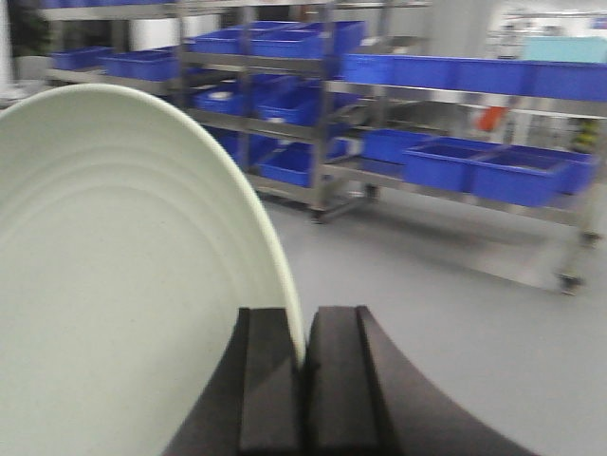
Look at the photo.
**Tell me how far into the scene the spot at pixel (474,161) sits, measured from the camera. [centimetres] A rough figure will do.**
210cm

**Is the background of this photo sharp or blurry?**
The background is blurry and out of focus.

**I need to know which of the spot at pixel (204,381) and the spot at pixel (243,436) is farther from the camera.**
the spot at pixel (204,381)

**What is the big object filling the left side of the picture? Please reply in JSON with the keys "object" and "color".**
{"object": "round, plate-like disc", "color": "pale greenish white"}

**Tell me how far into the scene the plate at (115,275) sits, measured from the camera. [centimetres] A rough figure will do.**
17cm

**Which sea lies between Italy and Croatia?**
The Adriatic Sea

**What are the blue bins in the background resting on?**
Metal shelving racks

